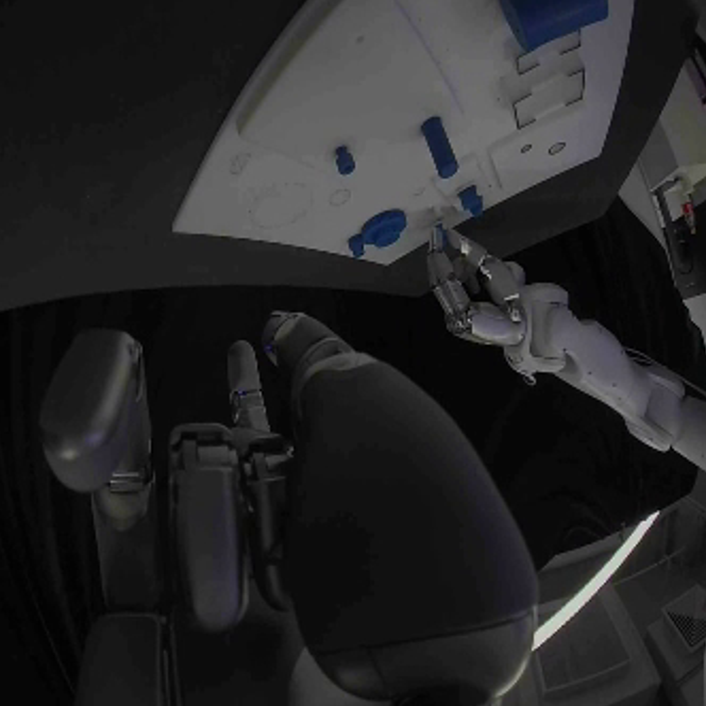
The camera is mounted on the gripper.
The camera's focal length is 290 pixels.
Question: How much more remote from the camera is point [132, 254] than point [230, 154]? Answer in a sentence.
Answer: The gap is 3.9 cm.

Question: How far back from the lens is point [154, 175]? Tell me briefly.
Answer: Approximately 16.5 cm.

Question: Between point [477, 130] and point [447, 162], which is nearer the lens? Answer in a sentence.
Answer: Point [447, 162] is closest.

